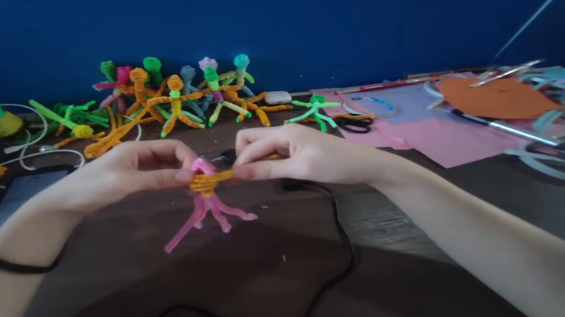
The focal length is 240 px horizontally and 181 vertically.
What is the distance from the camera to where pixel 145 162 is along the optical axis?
0.18m

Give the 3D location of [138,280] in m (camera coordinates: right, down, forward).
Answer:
(-0.134, 0.152, 0.229)

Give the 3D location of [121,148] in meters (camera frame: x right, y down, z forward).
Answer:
(-0.122, -0.008, 0.166)

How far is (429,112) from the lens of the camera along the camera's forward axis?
506mm

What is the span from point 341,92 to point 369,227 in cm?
36.1

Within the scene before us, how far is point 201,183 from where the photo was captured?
18.1 centimetres

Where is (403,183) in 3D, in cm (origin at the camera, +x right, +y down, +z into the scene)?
(8.2, 2.2, 20.6)

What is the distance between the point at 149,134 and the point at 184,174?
0.27 meters

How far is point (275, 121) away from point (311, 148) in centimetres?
27.5

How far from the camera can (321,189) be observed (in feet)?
1.13

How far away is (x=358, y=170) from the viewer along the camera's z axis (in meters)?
0.19

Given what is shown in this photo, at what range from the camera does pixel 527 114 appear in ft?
1.68

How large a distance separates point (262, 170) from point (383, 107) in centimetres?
39.7

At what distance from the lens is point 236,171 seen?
19.1 cm

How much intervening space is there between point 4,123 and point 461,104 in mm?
785

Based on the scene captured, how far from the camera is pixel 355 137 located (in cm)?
43.7

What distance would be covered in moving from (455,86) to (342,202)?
1.365ft

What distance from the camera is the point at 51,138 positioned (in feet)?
1.11
